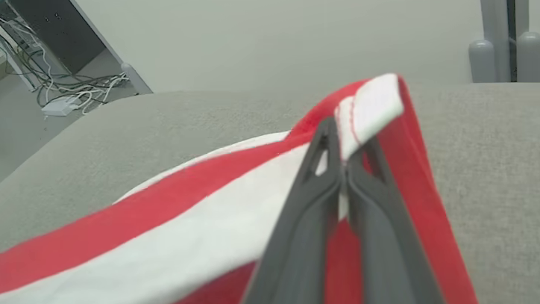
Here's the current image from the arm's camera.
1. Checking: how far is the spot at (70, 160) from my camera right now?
About 49.7 centimetres
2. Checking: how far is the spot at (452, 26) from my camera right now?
About 49.3 centimetres
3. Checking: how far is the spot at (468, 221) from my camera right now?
About 19.6 centimetres
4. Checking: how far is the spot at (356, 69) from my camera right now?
About 65.9 centimetres
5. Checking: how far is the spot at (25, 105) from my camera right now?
About 206.9 centimetres
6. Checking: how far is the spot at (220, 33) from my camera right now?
About 79.3 centimetres
